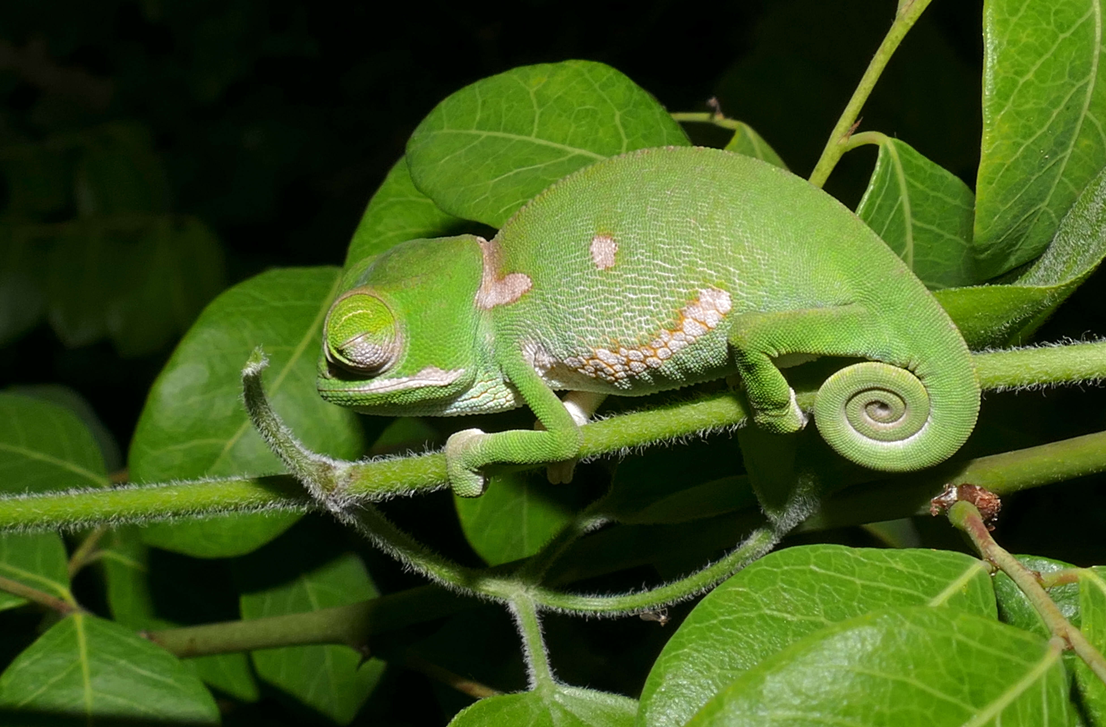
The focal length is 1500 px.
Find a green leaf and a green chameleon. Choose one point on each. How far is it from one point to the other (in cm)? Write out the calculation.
Green leaf: at (218, 415), depth ≈ 20.2 cm
Green chameleon: at (655, 315), depth ≈ 15.8 cm
Offset across the image ≈ 5.7 cm
Depth offset = 20.2 − 15.8 = 4.4 cm
Distance = √(offset across the image² + depth offset²) = √(5.7² + 4.4²) = 7.2 cm
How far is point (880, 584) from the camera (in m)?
0.144
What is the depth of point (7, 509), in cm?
15.7
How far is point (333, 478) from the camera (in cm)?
15.6
